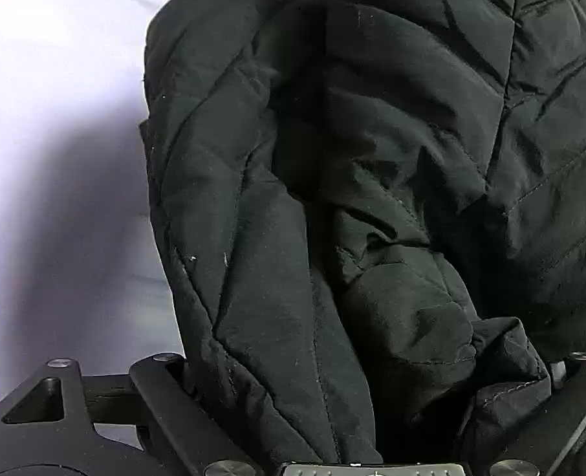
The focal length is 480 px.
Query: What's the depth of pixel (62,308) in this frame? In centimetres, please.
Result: 18.6 centimetres
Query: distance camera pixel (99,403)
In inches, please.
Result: 3.5 inches
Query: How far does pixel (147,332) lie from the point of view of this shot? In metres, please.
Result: 0.211 metres
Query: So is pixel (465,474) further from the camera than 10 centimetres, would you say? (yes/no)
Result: no
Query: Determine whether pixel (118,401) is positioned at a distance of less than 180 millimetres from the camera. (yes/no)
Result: yes
